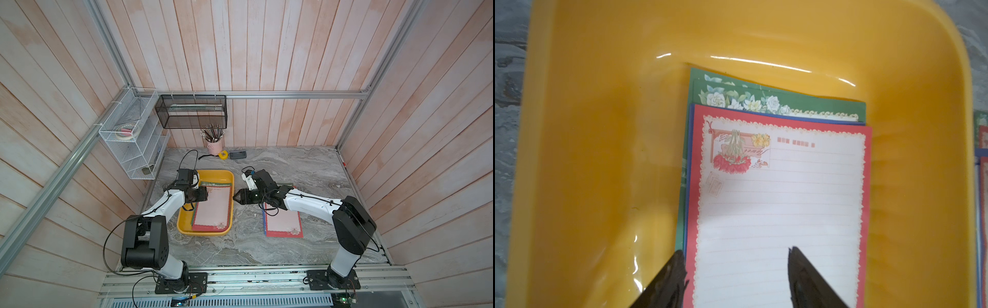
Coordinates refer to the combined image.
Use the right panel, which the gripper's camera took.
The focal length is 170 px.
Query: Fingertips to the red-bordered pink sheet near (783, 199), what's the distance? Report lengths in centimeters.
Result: The red-bordered pink sheet near (783, 199) sits 7.0 cm from the gripper's fingertips.
